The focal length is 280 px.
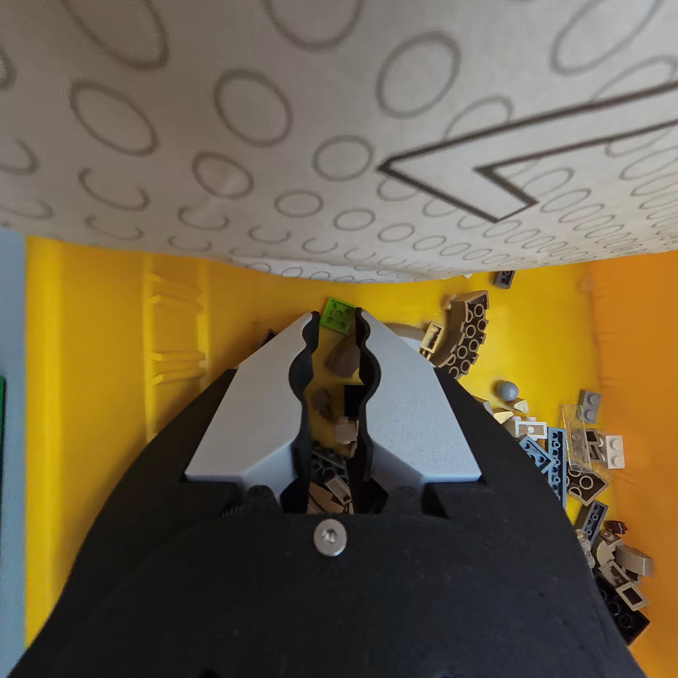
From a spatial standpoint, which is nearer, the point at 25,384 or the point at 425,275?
the point at 425,275

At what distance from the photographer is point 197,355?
0.332 ft

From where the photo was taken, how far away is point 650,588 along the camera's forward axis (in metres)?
0.133

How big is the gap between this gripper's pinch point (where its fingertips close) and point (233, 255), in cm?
9.9

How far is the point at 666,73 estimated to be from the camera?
25 millimetres

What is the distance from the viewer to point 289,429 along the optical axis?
7.4cm

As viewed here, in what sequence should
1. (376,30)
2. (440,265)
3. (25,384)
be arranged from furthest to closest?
(25,384) → (440,265) → (376,30)

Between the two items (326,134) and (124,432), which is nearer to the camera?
(326,134)

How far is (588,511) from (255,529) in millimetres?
175

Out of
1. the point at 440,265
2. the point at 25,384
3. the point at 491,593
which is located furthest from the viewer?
the point at 25,384

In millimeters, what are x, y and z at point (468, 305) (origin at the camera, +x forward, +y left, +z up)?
(146, -66, 17)

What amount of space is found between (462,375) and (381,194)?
0.423 ft

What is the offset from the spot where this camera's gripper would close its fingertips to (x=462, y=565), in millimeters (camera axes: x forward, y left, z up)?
(-106, -21, -51)

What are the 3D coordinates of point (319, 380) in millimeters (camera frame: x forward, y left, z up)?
(151, 10, -22)

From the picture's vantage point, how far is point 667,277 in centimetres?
11.9

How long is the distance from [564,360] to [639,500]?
7.1cm

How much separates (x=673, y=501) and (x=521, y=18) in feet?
0.622

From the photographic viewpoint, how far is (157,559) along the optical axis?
4.8 centimetres

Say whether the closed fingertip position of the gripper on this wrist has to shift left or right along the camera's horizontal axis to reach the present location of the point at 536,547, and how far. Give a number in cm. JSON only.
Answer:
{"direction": "right", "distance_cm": 3.7}

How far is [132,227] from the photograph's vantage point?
0.041m

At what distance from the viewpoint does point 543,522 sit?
0.055m

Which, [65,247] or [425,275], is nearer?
[65,247]

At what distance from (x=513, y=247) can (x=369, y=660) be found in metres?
0.075

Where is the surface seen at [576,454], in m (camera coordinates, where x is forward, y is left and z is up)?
(0.142, -0.118, -0.058)

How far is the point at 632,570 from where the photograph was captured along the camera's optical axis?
0.133 metres
